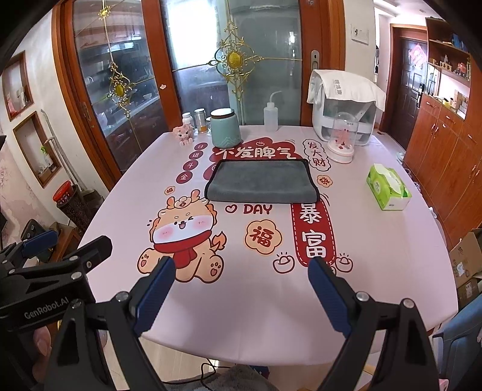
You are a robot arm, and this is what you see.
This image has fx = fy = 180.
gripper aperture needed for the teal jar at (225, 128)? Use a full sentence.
The span of the teal jar at (225, 128) from edge to edge is 10.6cm.
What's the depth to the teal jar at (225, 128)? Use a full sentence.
The camera sees the teal jar at (225, 128) at a depth of 61.3cm.
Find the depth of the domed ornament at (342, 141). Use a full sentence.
The domed ornament at (342, 141) is at a depth of 54.0cm.
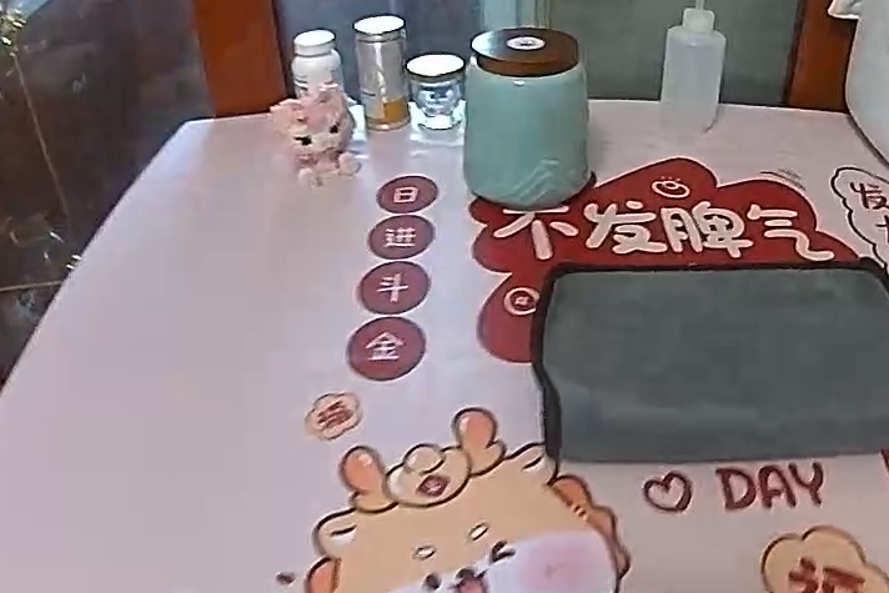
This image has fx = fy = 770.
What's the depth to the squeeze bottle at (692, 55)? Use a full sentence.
The camera sees the squeeze bottle at (692, 55) at a depth of 70.7cm.
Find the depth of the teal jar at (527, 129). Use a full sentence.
The teal jar at (527, 129) is at a depth of 59.5cm.
